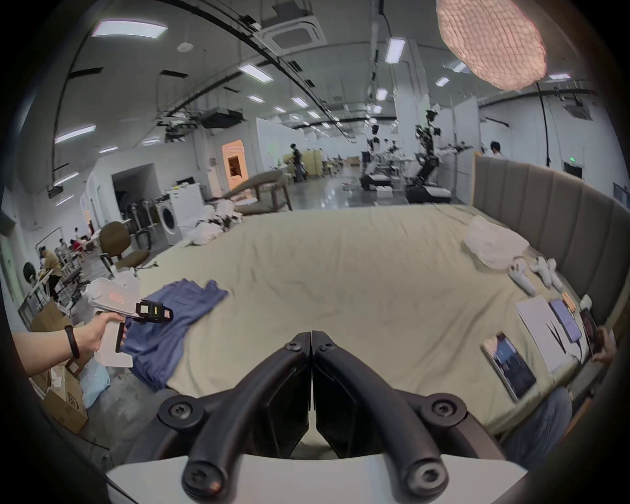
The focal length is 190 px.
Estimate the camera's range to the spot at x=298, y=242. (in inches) Depth: 29.2 in.
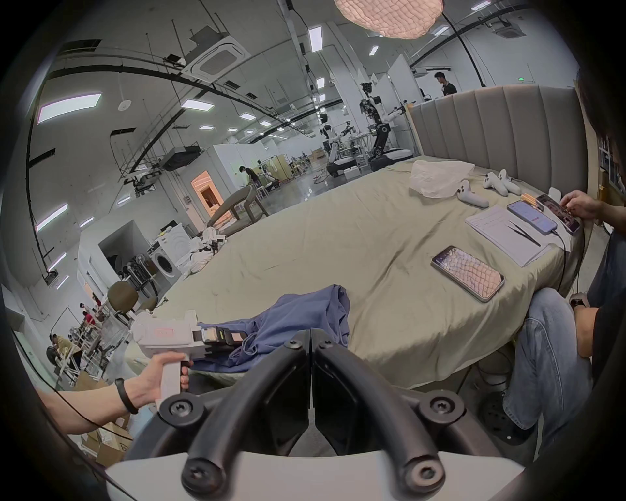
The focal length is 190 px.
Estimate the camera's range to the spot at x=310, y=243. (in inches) Depth: 25.5 in.
